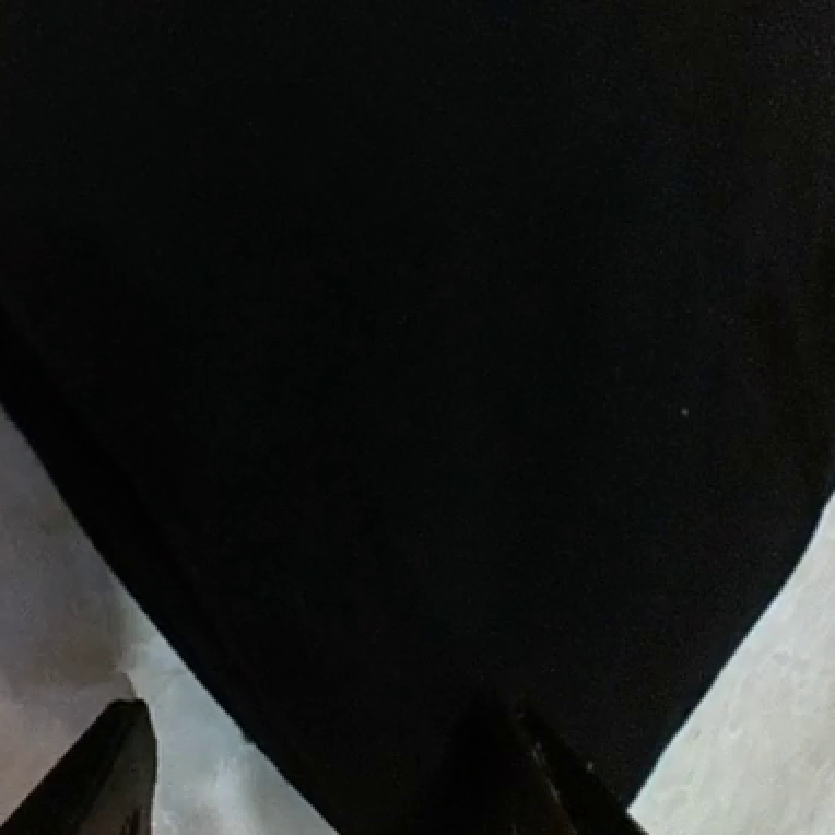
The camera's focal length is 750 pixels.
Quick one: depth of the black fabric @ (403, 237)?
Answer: 0.119 m
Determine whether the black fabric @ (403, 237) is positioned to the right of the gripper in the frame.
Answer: yes
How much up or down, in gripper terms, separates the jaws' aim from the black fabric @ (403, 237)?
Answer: up 0.054 m
